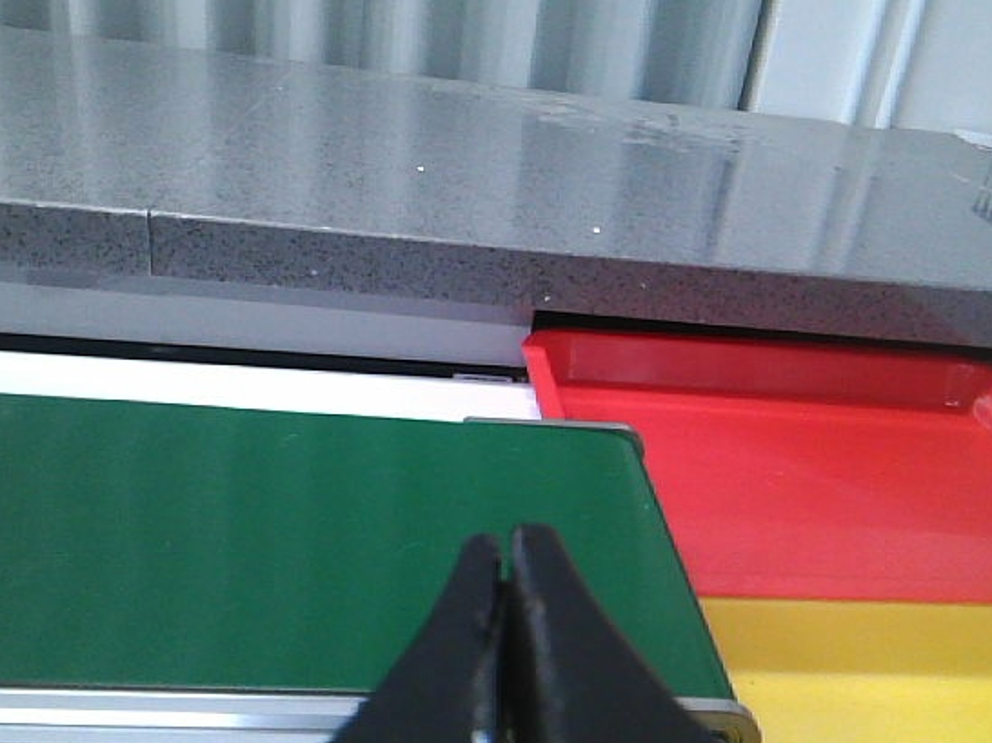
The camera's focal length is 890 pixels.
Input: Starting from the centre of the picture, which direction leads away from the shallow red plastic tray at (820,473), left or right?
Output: left
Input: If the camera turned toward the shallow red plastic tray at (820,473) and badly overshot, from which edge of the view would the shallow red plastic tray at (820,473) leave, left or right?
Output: left
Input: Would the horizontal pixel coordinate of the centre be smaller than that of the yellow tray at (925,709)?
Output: yes
